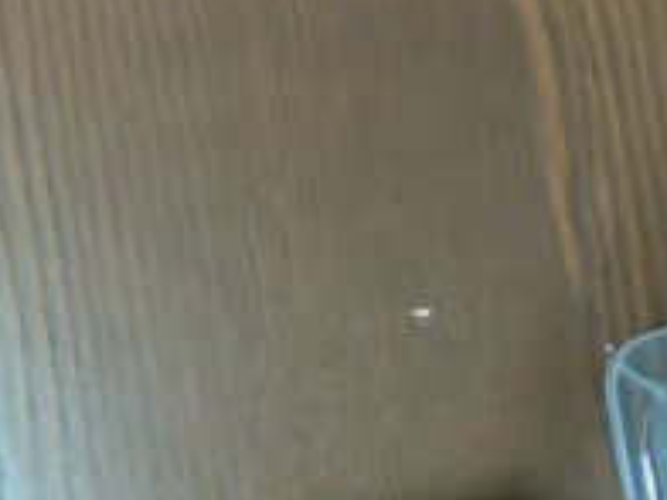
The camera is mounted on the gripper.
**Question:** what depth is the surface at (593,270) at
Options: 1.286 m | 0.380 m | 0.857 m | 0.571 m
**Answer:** 0.380 m

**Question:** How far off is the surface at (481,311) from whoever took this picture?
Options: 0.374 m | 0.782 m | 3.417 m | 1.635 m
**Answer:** 0.374 m

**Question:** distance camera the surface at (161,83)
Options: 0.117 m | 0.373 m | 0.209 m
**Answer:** 0.373 m

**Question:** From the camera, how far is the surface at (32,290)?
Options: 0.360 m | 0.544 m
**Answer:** 0.360 m

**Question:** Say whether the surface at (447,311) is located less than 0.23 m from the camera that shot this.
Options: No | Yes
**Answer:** No

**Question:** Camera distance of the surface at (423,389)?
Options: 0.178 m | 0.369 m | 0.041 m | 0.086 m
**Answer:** 0.369 m

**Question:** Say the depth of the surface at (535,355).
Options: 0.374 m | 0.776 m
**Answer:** 0.374 m

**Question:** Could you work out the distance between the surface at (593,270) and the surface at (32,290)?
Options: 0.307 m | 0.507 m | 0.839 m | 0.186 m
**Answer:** 0.186 m

